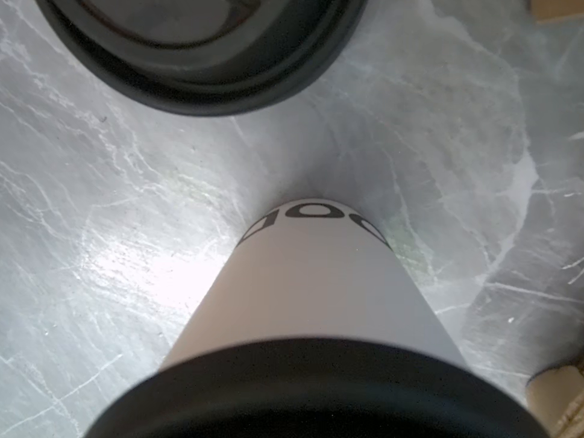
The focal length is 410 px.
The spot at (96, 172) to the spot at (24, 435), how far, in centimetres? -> Roughly 13.5 centimetres.
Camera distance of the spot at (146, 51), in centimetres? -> Around 9.1 centimetres.
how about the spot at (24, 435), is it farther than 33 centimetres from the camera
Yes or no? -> no
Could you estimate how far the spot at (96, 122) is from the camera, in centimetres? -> 15.3 centimetres from the camera.
